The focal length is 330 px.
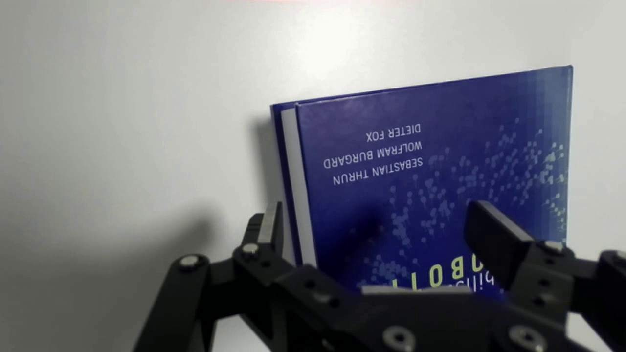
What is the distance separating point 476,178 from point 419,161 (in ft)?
0.15

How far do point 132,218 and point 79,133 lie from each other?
5.0cm

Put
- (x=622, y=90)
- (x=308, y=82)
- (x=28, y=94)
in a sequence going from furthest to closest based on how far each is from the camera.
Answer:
(x=622, y=90) > (x=308, y=82) > (x=28, y=94)

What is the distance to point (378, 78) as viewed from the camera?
21.7 cm

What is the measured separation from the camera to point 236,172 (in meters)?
0.19

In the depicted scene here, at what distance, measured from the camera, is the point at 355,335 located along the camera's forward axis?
0.07 m

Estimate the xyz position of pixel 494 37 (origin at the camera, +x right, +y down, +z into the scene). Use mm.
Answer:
(136, -101, 245)

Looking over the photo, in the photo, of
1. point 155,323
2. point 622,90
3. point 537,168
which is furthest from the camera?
point 622,90

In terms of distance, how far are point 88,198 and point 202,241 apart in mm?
61

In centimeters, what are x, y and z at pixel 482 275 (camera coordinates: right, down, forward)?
(11.9, 6.8, 22.8)

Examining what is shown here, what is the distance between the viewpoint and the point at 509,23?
0.25 metres

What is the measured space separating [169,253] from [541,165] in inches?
9.78

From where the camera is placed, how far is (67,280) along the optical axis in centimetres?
17.1

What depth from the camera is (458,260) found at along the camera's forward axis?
21.8cm

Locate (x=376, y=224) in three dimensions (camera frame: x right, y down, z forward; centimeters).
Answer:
(3.9, 2.8, 19.1)

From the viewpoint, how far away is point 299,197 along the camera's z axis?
185mm

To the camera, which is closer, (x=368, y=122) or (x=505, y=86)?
(x=368, y=122)

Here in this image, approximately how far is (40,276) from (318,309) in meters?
0.16

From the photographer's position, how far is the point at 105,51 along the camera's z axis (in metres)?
0.17

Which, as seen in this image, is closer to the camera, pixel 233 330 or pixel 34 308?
pixel 34 308

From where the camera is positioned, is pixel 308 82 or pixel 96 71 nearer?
pixel 96 71

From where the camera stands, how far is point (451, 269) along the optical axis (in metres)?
0.22

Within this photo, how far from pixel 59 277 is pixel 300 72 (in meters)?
0.17
